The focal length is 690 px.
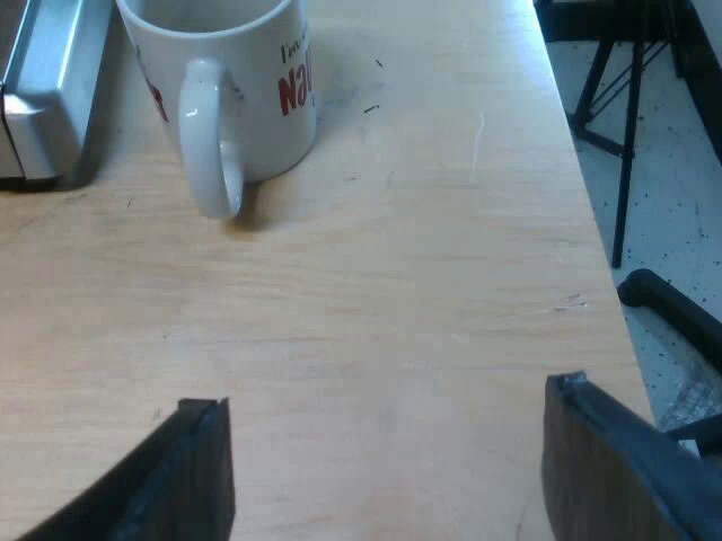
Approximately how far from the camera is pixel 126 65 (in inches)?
16.19

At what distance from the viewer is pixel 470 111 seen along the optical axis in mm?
396

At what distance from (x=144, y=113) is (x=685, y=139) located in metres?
1.260

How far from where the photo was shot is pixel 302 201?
361mm

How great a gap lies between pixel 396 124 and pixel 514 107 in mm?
70

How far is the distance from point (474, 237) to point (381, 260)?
0.049 m

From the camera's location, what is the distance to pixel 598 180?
131.7cm

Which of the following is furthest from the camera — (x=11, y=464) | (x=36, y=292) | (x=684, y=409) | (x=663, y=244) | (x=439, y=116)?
(x=663, y=244)

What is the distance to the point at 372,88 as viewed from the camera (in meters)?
0.405

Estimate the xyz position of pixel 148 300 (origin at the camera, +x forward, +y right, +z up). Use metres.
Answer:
(0.330, -0.106, -0.008)

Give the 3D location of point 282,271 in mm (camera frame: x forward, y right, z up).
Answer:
(339, -44, 6)

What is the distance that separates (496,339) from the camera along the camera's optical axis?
0.321 meters

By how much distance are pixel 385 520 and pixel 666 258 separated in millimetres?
1102

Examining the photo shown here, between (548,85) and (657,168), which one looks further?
(657,168)

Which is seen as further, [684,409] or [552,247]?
[684,409]

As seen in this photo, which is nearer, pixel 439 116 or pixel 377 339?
pixel 377 339

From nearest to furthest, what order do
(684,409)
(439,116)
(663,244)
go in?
(439,116), (684,409), (663,244)

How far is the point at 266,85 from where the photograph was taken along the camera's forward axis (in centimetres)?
31.4

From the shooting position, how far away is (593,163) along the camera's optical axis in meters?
1.337

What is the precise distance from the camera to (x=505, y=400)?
30.5 cm

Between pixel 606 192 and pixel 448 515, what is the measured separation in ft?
3.727

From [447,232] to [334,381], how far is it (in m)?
0.099

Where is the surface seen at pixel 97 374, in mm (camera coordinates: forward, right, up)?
(310, -122, -41)
